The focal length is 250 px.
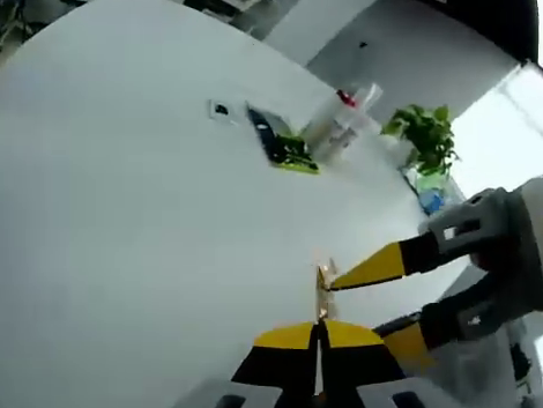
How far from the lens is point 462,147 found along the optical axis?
1851 millimetres

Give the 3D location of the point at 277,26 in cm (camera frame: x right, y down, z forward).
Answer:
(-2.3, -199.5, 223.3)

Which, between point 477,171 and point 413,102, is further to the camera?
point 413,102

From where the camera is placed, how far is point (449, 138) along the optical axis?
89.4cm

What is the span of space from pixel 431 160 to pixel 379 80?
7.320 ft

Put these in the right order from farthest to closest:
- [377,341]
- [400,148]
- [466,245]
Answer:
[400,148] > [466,245] > [377,341]

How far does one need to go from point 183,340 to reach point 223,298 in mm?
52

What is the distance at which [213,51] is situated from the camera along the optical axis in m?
0.52

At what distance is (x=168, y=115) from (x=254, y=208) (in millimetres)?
169

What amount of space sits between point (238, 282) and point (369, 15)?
414.9 centimetres

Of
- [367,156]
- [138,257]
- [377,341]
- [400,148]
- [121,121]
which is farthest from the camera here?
[400,148]

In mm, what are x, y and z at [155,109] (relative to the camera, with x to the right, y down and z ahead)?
(-154, -120, 275)

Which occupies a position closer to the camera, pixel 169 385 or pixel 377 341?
pixel 377 341

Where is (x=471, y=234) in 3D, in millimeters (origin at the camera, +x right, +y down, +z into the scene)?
(116, 17, 107)

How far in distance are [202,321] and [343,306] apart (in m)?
0.17

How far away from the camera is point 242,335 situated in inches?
6.90

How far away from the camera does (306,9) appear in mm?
2100

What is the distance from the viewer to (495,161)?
1.59 m

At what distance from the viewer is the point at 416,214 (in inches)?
28.48

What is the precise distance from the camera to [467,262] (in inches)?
35.10

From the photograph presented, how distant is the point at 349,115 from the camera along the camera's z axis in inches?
16.06

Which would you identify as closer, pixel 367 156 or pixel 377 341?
pixel 377 341

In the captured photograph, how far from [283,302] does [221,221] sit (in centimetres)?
9.9
